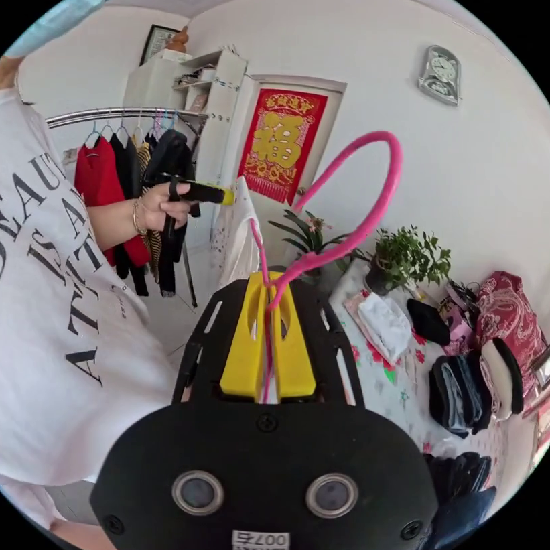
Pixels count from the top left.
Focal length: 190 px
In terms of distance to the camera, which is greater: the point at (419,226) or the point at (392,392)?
the point at (419,226)
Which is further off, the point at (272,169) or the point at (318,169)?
the point at (272,169)
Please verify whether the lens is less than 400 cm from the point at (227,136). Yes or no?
yes
